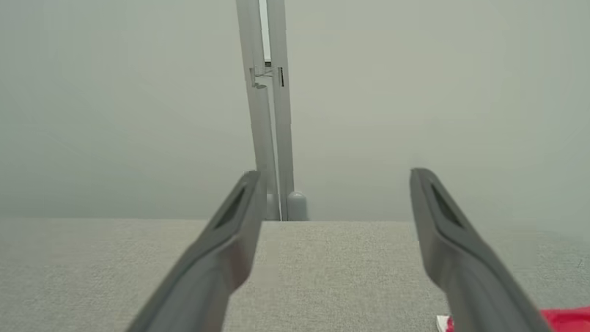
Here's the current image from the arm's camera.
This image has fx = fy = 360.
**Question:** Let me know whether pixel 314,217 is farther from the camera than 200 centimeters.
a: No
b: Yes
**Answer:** a

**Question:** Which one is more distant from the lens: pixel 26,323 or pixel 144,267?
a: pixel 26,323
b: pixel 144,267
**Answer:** b

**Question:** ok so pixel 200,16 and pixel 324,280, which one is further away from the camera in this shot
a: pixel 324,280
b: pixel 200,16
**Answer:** b

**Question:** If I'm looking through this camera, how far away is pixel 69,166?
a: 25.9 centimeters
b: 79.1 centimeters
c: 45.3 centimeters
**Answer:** b

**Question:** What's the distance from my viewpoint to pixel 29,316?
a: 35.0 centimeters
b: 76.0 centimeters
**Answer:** a

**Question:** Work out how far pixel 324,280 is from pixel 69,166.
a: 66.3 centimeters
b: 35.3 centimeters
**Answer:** a

